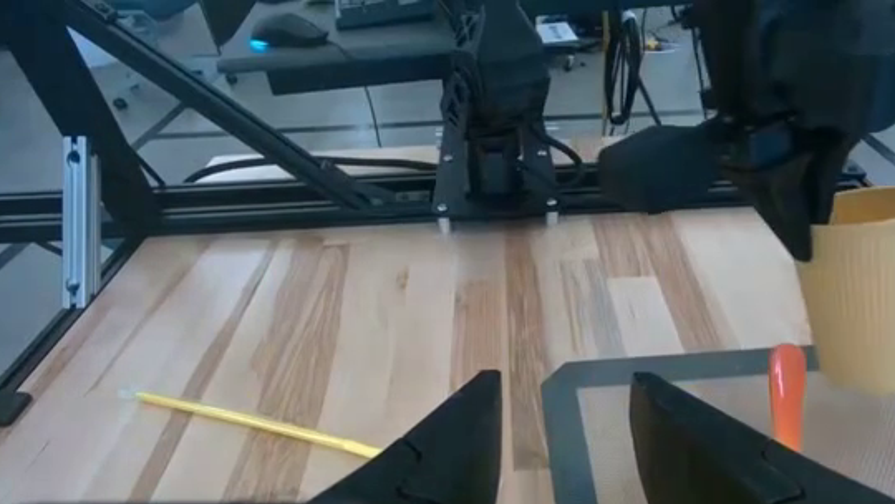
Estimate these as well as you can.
[request] For the fingers to point straight at the yellow stick at x=252, y=421, how much horizontal and vertical travel is needed (mm)? Answer in JSON. Positive means right and up.
[reply] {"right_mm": -189, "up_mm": -147}
[request] Distance from the jaw tips to the yellow stick at x=252, y=421 along the approach axis (mm)? Answer in JSON.
[reply] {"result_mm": 215}
